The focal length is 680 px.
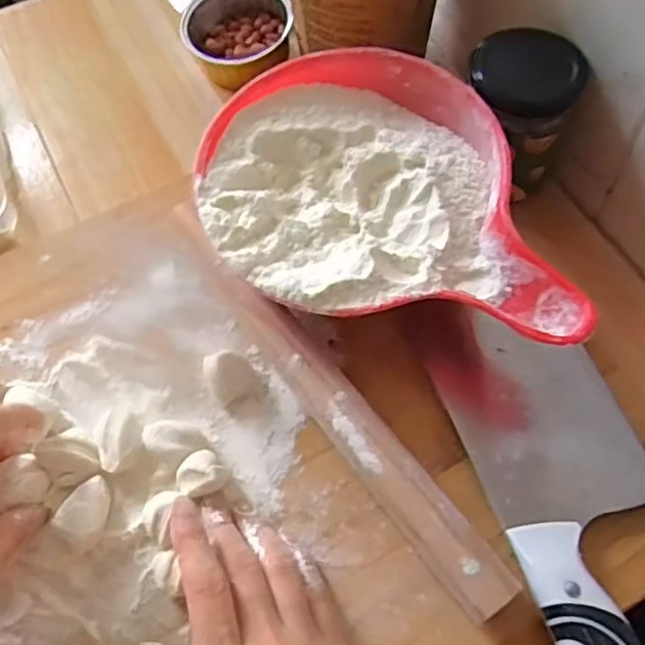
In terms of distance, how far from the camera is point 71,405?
375mm

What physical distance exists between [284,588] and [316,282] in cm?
14.3

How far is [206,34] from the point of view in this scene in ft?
1.709

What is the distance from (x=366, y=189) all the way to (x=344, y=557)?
20.0cm

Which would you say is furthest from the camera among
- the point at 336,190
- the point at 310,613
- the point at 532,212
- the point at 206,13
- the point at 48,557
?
the point at 206,13

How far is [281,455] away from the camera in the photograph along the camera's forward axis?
35.8cm

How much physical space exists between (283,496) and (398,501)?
0.062 metres

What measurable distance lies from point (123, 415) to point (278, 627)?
13.5 centimetres

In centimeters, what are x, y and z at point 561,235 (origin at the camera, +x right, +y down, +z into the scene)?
(14.8, -5.3, 42.3)

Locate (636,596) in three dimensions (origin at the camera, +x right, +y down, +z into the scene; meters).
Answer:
(0.147, 0.128, 0.320)

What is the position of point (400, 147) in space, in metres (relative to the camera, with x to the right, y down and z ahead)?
(0.044, -0.098, 0.386)

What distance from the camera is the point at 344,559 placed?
0.332 metres

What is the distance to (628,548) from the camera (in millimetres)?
332

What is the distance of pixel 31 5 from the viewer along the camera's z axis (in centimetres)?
56.2

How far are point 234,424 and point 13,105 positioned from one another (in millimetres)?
317

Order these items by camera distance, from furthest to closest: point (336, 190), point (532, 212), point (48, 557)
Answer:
point (532, 212)
point (336, 190)
point (48, 557)

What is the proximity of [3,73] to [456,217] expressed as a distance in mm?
379

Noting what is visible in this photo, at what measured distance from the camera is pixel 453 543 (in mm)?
310

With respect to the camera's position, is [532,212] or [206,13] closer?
[532,212]

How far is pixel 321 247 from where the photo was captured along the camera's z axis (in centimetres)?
36.8

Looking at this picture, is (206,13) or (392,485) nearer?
(392,485)

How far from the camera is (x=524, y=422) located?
35.2cm

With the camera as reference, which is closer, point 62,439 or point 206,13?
point 62,439
